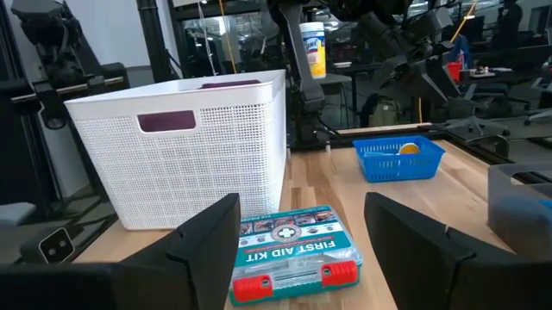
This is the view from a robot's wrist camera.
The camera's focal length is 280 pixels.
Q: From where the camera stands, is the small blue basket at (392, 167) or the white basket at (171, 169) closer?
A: The white basket is nearer the lens.
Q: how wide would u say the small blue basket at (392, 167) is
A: Around 14.9 centimetres, I'd say.
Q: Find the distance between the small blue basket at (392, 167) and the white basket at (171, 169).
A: ~38.6 centimetres
